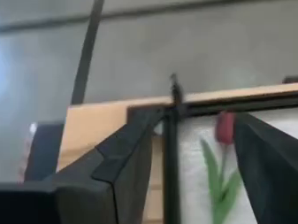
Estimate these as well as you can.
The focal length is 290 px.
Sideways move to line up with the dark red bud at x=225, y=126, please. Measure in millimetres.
Roughly 72 millimetres to the right for the dark red bud at x=225, y=126.
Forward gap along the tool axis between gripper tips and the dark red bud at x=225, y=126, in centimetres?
Still 27.1 centimetres.
